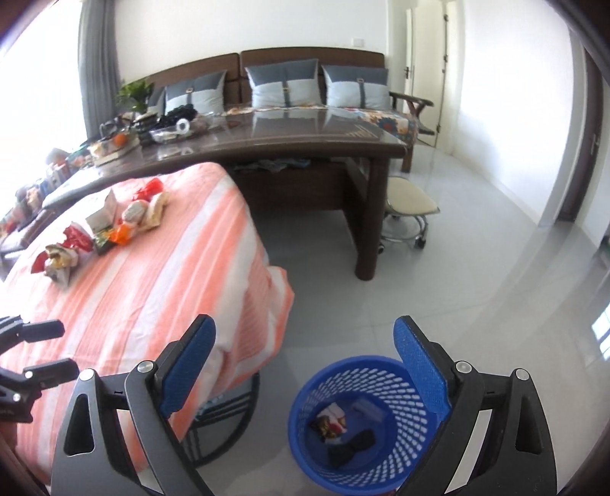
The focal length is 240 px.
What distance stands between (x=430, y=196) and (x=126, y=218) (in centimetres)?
150.1

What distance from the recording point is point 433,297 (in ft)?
2.392

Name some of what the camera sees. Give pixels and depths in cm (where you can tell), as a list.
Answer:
- floor [477,267]: 83.3 cm
- blue basket [305,420]
- stool [410,198]: 82.0 cm
- printed wrapper [330,420]: 41.7 cm

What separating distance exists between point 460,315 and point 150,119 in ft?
4.351

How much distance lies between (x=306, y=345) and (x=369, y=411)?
0.258 m

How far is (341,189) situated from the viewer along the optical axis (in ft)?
2.913

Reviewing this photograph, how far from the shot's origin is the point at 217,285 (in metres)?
0.211

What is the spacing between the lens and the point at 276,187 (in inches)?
33.73

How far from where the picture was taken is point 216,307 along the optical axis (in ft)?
0.633

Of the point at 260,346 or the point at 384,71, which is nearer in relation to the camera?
the point at 260,346

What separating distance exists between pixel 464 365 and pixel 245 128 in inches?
30.98

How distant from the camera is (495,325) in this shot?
0.614 metres

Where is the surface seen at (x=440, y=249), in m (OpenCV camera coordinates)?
(0.610, -0.014, 0.920)

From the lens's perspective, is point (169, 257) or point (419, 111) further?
point (419, 111)

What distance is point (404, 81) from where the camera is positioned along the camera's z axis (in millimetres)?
2302

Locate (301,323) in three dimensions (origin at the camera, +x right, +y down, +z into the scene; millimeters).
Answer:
(-3, 209, 672)

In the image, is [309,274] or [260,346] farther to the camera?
[309,274]

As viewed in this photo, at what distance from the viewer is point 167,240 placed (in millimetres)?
268
